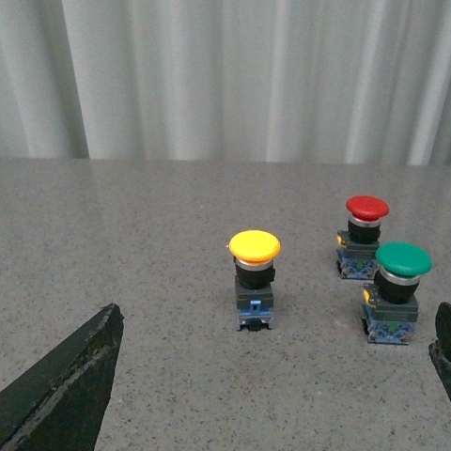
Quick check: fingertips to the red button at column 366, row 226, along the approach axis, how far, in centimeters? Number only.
22.0
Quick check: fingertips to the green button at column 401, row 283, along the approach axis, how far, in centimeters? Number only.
13.0
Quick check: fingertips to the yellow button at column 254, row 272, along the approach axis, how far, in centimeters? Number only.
15.4
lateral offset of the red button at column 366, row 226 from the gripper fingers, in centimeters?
10.8 to the right
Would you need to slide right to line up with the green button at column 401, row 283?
Yes.
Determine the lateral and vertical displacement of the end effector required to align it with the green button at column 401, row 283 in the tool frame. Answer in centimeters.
10.5 to the right / 9.3 down
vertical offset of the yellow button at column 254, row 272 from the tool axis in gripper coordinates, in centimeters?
10.1 down
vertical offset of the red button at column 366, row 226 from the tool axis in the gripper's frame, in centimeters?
9.8 down
